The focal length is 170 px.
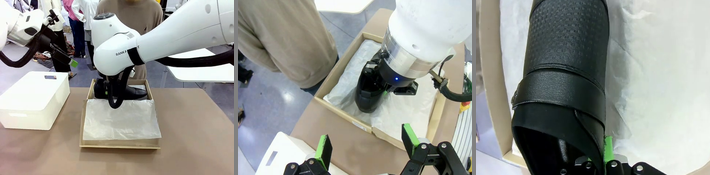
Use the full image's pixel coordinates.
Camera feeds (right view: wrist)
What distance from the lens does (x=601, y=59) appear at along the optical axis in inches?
4.86

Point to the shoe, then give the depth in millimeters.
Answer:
[567,48], 108 millimeters

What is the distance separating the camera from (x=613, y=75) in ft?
0.712

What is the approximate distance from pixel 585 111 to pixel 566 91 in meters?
0.017

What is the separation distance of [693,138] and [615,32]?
21.3 cm

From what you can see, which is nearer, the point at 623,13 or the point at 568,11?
the point at 568,11

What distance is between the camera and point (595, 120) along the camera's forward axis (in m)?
0.107

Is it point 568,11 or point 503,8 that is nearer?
point 568,11

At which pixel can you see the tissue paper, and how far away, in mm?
[674, 71], 204 mm

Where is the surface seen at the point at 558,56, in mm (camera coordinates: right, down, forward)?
(-22, -20, 106)

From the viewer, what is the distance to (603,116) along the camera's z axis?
11.6 centimetres

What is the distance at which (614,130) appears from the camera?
24.0cm

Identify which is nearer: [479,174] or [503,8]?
[503,8]

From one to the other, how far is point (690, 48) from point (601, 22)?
0.141 m

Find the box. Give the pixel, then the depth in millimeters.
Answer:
(489,85), 234 millimeters

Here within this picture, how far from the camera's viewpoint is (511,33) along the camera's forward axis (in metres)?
0.227

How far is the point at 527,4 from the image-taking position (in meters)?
0.209

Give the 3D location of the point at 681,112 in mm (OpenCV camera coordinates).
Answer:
(130, 36, 223)

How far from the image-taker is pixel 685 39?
190mm

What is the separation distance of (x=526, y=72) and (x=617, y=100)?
142 millimetres
